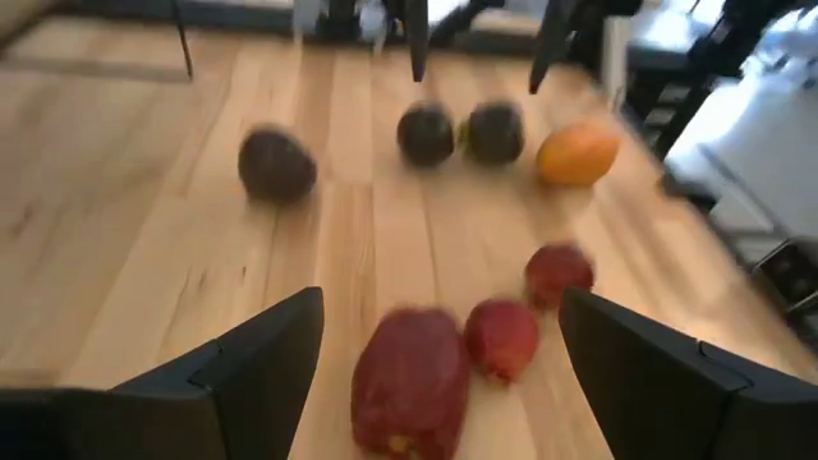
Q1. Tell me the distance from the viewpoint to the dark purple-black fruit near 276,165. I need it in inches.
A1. Looks like 12.4 inches.

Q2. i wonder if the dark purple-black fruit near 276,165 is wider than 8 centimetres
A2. Nope

